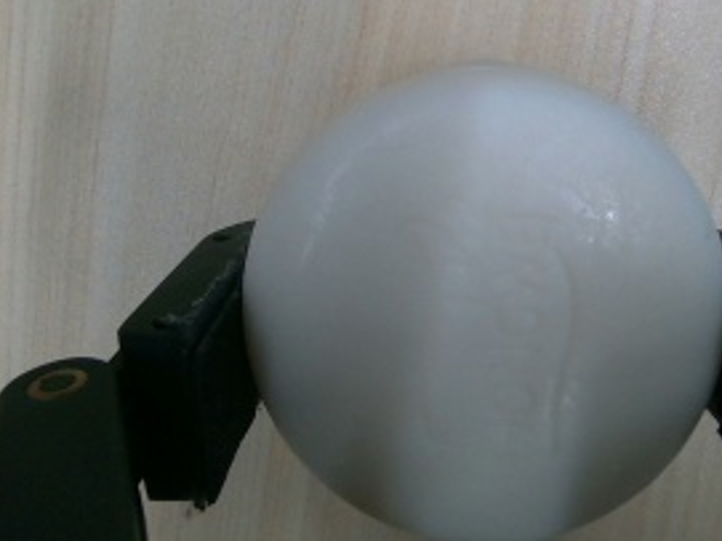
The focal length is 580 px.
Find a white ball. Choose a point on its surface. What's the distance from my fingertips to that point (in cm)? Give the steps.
Where the fingertips would meet: at (467, 259), depth ≈ 11.4 cm
White ball: at (486, 281), depth ≈ 6.8 cm
Ahead = object depth - fingertip depth = 6.8 - 11.4 = -4.6 cm
Right of the fingertips ≈ -0.2 cm
Down from the fingertips ≈ 0.0 cm
Total distance = sqrt(ahead^2 + right^2 + down^2) = sqrt((-4.6)^2 + (-0.2)^2 + 0.0^2) = 4.6 cm
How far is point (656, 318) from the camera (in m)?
0.070
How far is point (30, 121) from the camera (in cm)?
12.1
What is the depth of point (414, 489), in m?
0.073
